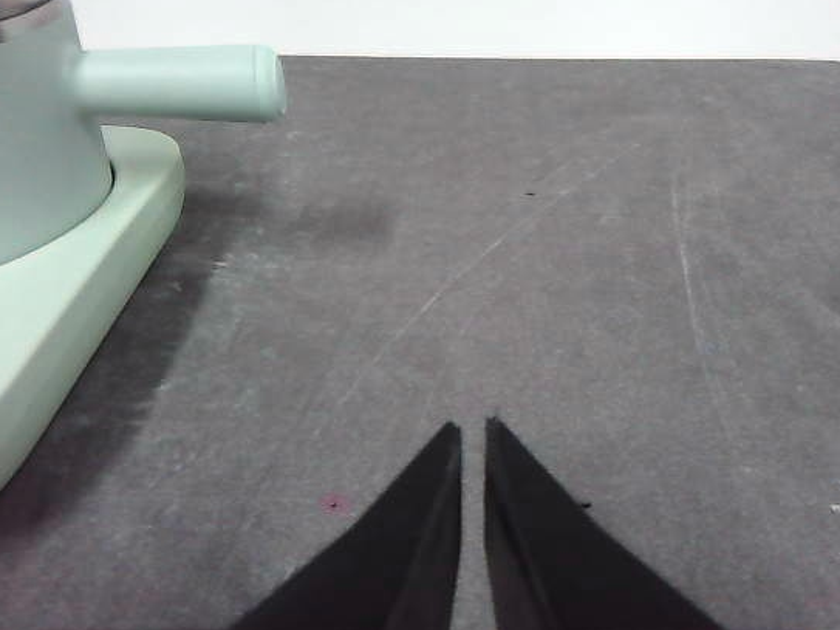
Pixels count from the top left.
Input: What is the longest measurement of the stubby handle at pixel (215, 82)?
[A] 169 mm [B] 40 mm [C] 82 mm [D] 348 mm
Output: C
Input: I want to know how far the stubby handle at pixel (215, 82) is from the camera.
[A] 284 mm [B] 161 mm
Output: A
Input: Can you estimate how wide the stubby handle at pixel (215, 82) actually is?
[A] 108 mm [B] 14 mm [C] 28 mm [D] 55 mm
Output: C
